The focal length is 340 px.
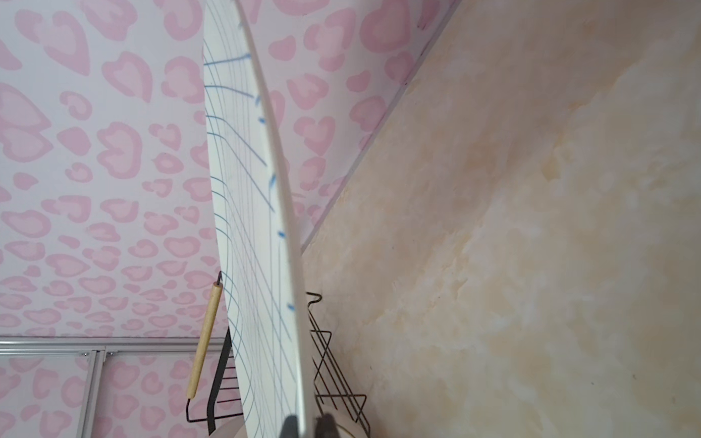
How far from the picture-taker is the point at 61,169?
1.602ft

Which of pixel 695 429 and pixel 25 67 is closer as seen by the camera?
pixel 695 429

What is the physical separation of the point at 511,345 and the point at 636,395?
9.0 cm

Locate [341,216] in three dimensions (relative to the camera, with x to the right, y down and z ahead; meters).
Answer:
(-0.019, -0.002, 0.618)

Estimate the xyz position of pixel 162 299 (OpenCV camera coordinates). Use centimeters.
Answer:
(-46.8, 18.8, 77.7)

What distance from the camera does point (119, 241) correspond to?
2.025 ft

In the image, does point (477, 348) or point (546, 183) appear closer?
point (546, 183)

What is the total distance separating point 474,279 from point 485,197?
0.268 feet

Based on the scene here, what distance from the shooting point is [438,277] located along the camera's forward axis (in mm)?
417

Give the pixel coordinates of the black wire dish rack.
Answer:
[330,359]

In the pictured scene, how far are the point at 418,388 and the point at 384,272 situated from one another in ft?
0.493

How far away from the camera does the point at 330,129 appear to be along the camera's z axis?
58.0 centimetres

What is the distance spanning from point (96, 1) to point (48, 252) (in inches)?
18.57

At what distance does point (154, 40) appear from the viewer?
413 millimetres

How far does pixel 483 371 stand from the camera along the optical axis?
0.352 metres

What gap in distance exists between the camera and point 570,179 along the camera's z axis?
0.320 meters

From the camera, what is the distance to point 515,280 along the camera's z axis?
34.3 centimetres
